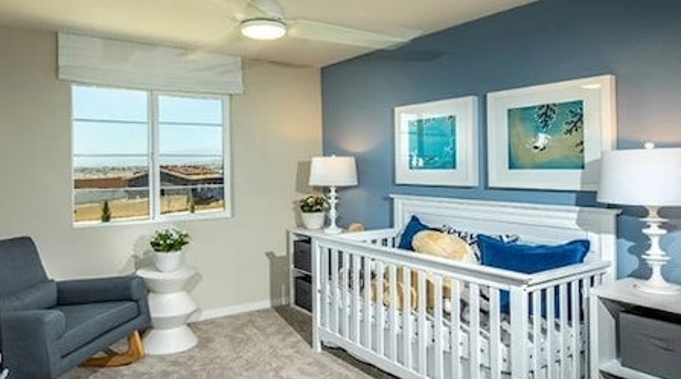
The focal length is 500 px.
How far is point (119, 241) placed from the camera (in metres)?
3.78

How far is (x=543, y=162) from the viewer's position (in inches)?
121

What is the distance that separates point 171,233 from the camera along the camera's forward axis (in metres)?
3.58

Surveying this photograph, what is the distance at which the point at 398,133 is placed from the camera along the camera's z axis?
4.06 m

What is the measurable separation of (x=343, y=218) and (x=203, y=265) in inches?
52.7

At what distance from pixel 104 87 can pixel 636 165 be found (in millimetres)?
3461

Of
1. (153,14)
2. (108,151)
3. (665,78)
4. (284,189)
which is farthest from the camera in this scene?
(284,189)

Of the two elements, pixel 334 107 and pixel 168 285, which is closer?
pixel 168 285

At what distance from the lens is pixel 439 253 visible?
9.78ft

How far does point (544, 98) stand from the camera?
305 cm

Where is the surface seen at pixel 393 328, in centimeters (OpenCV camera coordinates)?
(29, 78, 283)

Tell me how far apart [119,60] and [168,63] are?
1.24 feet

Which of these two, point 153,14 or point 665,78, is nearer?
point 665,78

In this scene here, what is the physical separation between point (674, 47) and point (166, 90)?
3335 mm

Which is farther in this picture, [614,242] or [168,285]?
[168,285]

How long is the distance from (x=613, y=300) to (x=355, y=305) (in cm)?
138

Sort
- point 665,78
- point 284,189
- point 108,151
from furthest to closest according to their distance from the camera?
point 284,189
point 108,151
point 665,78

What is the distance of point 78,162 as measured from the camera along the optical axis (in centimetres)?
366

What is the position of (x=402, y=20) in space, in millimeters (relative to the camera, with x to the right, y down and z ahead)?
(403, -1113, 3391)

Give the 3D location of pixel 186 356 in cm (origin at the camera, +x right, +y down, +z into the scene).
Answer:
(-105, 114, 333)

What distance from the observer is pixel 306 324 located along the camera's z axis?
13.4 feet

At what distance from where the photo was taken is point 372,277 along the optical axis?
10.2ft

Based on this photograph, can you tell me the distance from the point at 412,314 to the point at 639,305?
3.40 ft
